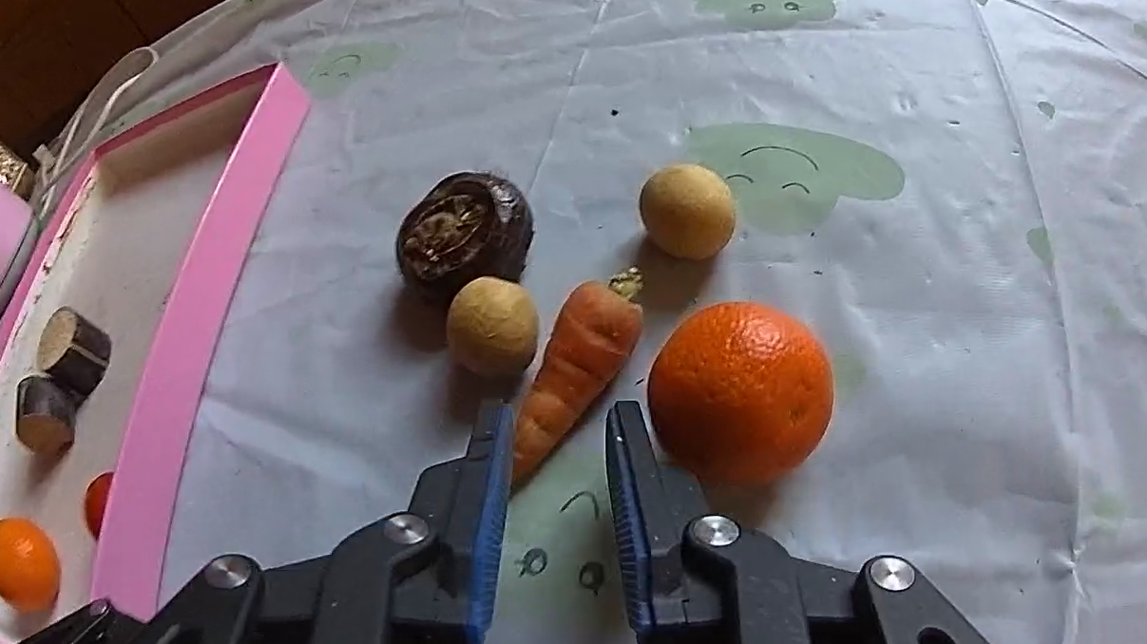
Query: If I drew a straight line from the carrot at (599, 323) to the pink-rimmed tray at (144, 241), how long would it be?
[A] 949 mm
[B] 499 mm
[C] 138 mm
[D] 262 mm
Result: [D]
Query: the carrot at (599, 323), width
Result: 16 mm
